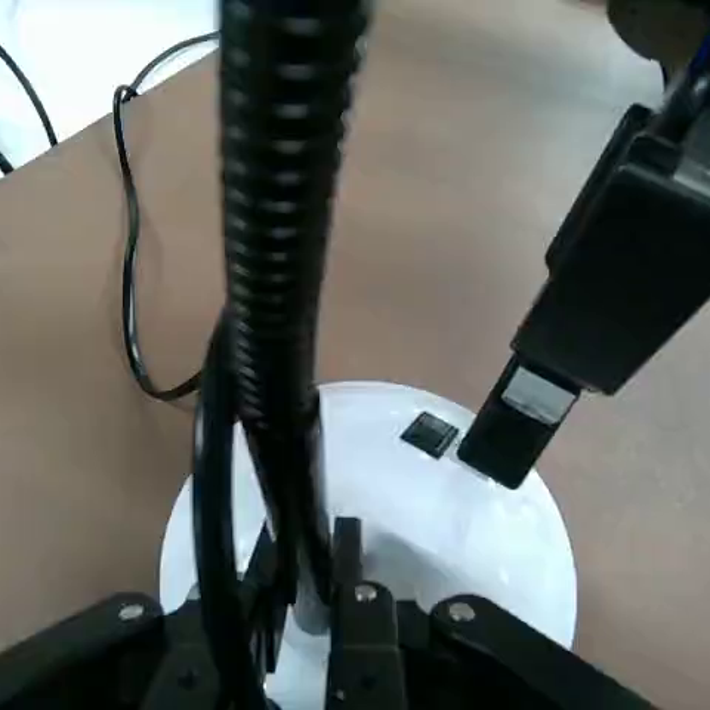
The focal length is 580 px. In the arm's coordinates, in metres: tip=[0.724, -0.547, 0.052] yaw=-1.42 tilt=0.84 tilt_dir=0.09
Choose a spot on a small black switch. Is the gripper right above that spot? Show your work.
Small black switch: pixel (429, 435)
Where the gripper would land: (313, 607)
Offset right in the image ≈ 0.043 m
Offset up in the image ≈ 0.064 m
Image right, in the arm's axes = (cos(yaw), sin(yaw)) = (cos(-1.42), sin(-1.42)) = (0.150, -0.989)
Image up, in the arm's axes = (-sin(yaw), cos(yaw)) = (0.989, 0.150)
Move = offset right × image right + offset up × image up = 0.043 × (0.150, -0.989) + 0.064 × (0.989, 0.150) = (0.070, -0.033) m
Target = tip + move = (0.724, -0.547) + (0.070, -0.033) = (0.794, -0.580) m
Distance to move = √(0.070² + (-0.033)²) = 0.077 m
Lined up (within 0.02 m)? 0.077 ≥ 0.02, so no
